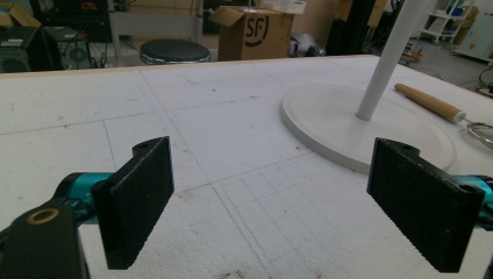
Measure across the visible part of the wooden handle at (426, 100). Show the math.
True size ≈ 12.4 cm
Opposite edges: (395, 85), (463, 119)
Size in the image = √((463 - 395)² + (119 - 85)²) = 76 px
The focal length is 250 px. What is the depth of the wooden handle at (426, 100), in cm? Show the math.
Depth = focal length × true size / size in the image = 250 × 12.4 / 76 = 40.8 cm
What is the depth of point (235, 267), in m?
0.16
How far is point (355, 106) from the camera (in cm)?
35.3
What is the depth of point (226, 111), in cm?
31.8
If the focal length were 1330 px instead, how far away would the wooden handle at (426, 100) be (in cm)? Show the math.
Depth = focal length × true size / size in the image = 1330 × 12.4 / 76 = 217.0 cm
